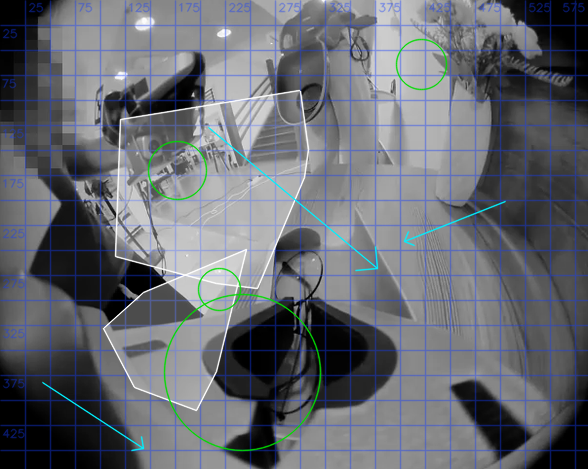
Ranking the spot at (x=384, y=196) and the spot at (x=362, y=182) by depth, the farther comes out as the spot at (x=362, y=182).
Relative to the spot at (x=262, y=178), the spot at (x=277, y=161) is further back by 0.47 m.
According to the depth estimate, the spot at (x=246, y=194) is 1.69 m from the camera.
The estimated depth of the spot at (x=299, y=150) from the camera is 2.18 m.
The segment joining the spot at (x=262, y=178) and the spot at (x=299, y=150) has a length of 0.82 m.
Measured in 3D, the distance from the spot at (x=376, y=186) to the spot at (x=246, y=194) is 1.65 m.
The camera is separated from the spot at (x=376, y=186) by 0.27 m.
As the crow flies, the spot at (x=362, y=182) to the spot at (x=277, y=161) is 2.45 m.
